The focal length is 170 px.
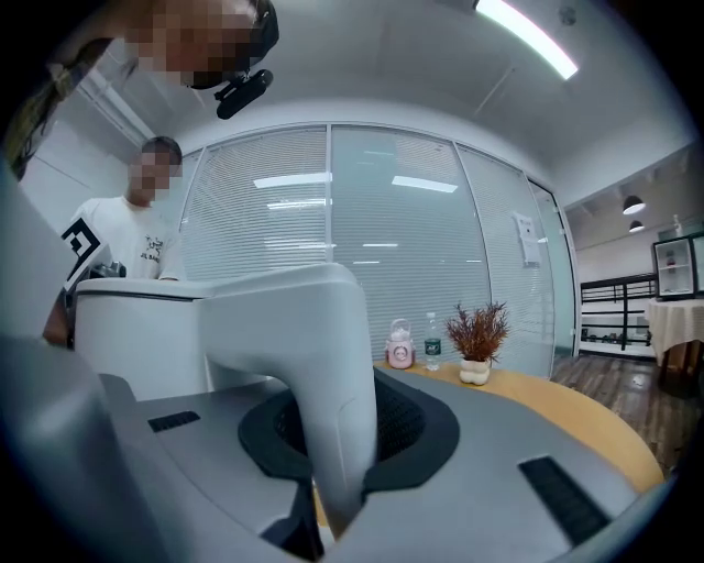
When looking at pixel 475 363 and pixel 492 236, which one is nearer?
pixel 475 363

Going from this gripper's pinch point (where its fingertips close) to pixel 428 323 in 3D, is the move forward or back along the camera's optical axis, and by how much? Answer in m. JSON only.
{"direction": "forward", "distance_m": 0.518}

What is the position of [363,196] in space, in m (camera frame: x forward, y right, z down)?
(0.928, 0.054, -0.508)

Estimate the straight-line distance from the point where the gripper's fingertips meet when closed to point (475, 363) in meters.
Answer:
0.529

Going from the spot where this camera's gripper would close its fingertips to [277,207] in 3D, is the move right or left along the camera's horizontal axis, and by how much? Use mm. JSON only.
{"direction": "left", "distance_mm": 436}

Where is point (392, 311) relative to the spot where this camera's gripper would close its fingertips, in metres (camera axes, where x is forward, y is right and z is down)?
(0.765, 0.209, 0.110)

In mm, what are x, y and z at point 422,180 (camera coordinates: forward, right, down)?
(991, 468, -688)

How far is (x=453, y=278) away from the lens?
0.934 meters

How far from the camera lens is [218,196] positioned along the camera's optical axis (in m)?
0.833

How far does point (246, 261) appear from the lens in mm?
819

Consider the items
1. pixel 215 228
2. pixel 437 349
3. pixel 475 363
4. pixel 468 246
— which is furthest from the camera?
pixel 468 246

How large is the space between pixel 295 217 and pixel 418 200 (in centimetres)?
76.3

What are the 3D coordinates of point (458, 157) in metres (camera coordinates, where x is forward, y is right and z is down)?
(1.071, 0.869, -1.037)

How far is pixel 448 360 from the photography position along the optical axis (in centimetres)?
85.0

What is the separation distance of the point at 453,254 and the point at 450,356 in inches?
24.60

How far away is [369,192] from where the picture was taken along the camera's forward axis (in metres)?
0.935

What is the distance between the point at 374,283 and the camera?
87.9 cm

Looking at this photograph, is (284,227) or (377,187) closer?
(284,227)

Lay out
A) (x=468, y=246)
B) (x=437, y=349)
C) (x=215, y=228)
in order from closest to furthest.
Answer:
(x=437, y=349), (x=215, y=228), (x=468, y=246)

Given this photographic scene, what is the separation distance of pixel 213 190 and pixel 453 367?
1.663 metres

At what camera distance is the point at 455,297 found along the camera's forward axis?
36.29 inches

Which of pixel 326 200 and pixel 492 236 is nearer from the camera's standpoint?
pixel 326 200

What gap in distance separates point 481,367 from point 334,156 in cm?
131.6

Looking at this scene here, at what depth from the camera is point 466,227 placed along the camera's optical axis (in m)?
0.989

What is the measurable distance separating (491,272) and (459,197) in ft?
1.903

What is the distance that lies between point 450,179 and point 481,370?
1245mm

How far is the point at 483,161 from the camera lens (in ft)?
3.670
